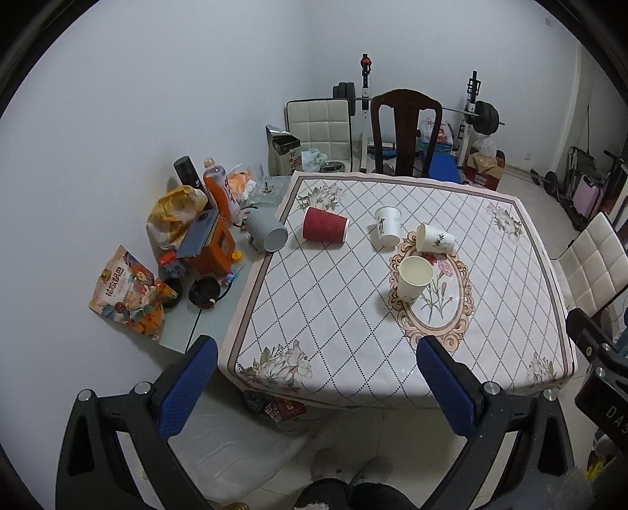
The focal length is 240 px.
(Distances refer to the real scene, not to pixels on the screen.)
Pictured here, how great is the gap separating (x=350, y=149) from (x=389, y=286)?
119.4 centimetres

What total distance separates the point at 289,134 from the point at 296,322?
1106 millimetres

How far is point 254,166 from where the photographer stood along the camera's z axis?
825mm

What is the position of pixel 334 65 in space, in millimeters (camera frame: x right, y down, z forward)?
(181, -1843, 1646)

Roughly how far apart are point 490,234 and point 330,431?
40.62 inches

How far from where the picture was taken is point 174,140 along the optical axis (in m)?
0.55

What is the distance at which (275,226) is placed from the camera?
597mm

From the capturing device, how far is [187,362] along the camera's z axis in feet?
0.27

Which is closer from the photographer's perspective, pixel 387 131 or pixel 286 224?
pixel 286 224

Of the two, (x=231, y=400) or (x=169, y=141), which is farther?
(x=231, y=400)

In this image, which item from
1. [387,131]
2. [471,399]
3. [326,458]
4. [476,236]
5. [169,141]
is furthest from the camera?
[387,131]

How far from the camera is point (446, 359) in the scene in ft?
0.28

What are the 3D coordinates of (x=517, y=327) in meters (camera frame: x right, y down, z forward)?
(0.494, 0.153, 0.418)

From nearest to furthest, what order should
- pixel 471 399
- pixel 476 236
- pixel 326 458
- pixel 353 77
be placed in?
pixel 471 399
pixel 476 236
pixel 326 458
pixel 353 77

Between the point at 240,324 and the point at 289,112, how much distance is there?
1384 millimetres

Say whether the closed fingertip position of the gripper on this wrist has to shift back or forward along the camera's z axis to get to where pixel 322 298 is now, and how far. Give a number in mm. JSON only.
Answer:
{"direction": "forward", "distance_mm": 414}

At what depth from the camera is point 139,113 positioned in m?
0.40

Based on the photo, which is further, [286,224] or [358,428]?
[358,428]

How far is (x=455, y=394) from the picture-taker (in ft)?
0.23

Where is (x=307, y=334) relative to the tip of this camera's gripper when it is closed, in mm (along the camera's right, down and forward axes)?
(-16, 112, 364)

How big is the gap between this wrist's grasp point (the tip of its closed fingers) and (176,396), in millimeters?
82

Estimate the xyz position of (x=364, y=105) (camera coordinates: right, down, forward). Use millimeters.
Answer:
(444, -1446, 1799)

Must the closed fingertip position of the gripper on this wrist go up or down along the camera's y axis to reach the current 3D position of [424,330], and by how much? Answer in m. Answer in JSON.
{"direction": "down", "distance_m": 0.107}

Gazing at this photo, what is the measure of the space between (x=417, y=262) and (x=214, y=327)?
48.8 cm

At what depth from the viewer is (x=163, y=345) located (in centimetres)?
50.6

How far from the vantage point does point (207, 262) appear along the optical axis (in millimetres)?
564

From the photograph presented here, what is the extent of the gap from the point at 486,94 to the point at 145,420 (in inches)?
111.55
